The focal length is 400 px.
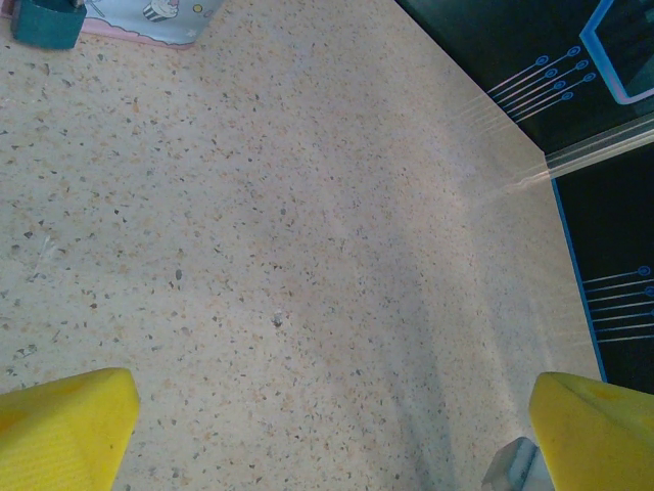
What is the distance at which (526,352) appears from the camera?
466 millimetres

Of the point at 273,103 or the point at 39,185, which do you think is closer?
the point at 39,185

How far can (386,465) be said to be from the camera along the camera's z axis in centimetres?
26.1

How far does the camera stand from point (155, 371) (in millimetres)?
180

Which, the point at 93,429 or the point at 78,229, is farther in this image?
the point at 78,229

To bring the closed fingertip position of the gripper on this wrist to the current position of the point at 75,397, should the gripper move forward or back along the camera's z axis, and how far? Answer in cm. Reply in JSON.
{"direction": "back", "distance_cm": 1.9}

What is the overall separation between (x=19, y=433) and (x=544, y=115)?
2.736 feet

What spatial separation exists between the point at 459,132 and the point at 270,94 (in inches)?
12.44

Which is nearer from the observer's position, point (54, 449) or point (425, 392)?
point (54, 449)

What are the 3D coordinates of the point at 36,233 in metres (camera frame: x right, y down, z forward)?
(-0.121, -0.005, 0.163)

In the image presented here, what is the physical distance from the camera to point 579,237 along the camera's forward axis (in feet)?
2.562

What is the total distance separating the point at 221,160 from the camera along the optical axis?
0.787 ft

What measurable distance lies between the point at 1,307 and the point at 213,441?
10.6 cm

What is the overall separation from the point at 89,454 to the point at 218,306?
0.442 feet

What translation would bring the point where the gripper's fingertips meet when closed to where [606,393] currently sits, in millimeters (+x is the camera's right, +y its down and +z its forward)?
(53, -5, -16)

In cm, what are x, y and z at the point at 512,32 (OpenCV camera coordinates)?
(26.4, -30.2, 56.0)

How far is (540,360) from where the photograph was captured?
48.8cm

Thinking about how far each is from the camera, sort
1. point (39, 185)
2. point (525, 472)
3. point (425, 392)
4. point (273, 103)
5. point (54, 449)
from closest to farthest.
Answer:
point (54, 449) → point (39, 185) → point (525, 472) → point (273, 103) → point (425, 392)

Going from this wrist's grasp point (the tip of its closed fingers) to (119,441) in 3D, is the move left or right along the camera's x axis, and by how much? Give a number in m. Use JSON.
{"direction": "left", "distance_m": 0.047}

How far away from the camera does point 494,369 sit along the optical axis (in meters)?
0.399

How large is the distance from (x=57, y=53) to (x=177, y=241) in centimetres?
10.6

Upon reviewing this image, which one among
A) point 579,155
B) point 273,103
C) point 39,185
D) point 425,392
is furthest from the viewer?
point 579,155

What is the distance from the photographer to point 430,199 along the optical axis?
40.8 centimetres

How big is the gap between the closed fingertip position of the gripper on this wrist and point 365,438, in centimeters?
18.7

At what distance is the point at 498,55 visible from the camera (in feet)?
1.961

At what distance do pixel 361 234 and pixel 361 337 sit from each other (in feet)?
0.261

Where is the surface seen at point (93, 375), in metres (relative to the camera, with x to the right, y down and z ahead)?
(-0.050, 0.028, 0.084)
